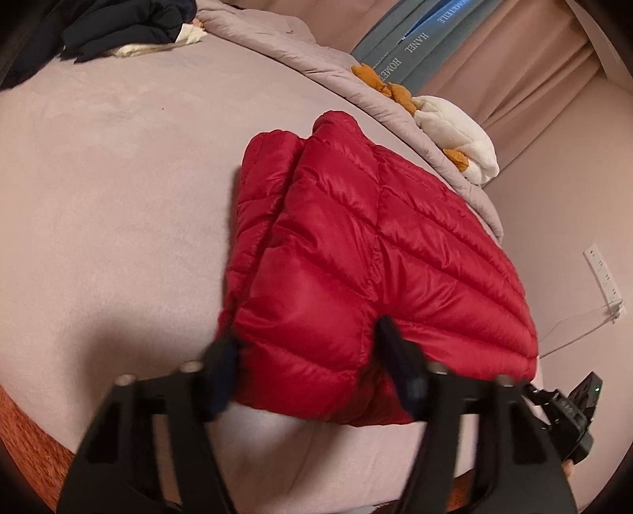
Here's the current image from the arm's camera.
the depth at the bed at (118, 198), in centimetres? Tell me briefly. The depth of the bed at (118, 198) is 11 cm.
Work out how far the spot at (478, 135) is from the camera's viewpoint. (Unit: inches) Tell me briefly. The distance between the lens and the spot at (478, 135) is 28 in.
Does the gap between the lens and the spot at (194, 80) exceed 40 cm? Nope
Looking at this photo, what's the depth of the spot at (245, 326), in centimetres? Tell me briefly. The spot at (245, 326) appears at a camera distance of 8 cm.
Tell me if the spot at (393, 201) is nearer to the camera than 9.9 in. Yep
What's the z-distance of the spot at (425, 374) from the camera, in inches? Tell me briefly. Seen from the camera, the spot at (425, 374) lies at a depth of 3 in.
